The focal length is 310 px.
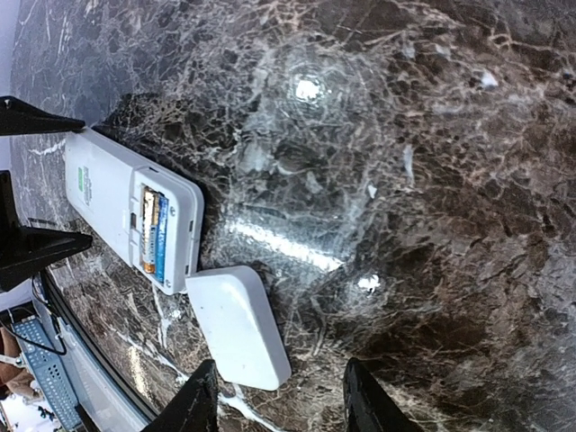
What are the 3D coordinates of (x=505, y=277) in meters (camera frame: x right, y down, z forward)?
(0.061, 0.016, 0.067)

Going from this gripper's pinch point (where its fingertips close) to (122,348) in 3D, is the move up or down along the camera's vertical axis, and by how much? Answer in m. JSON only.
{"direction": "down", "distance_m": 0.066}

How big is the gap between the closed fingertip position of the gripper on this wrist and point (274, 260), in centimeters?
4.0

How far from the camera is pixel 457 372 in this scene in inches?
3.10

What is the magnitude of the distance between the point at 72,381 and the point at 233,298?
74.6 cm

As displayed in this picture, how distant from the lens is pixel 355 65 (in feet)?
0.259

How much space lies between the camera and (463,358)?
0.077 meters

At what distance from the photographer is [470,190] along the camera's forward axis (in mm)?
69

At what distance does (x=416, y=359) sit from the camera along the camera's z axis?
0.086 metres

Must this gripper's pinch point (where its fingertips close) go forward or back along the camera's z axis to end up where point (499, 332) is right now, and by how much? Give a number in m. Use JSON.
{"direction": "back", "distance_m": 0.024}

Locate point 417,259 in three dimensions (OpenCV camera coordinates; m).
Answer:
(0.039, 0.012, 0.081)

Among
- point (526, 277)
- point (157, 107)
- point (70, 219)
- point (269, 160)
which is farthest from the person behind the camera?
point (70, 219)

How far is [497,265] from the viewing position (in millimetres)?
68

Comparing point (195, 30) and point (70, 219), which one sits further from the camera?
point (70, 219)

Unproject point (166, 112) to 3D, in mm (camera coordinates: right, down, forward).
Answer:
(-51, -48, 129)

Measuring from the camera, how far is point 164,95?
0.128 m

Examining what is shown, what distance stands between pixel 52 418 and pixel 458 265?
150.35 inches

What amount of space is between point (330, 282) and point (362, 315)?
0.050 ft

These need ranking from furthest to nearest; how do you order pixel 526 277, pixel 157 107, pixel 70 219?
pixel 70 219 > pixel 157 107 > pixel 526 277

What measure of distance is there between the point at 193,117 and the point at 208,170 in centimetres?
2.3

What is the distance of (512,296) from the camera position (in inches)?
2.61

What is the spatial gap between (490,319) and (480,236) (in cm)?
2.6

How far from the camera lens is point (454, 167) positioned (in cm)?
7.0

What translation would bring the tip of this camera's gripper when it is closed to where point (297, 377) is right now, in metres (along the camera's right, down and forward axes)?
(0.007, 0.016, 0.024)

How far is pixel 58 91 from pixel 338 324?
296mm

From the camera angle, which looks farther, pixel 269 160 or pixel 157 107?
pixel 157 107

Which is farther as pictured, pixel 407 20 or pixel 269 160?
pixel 269 160
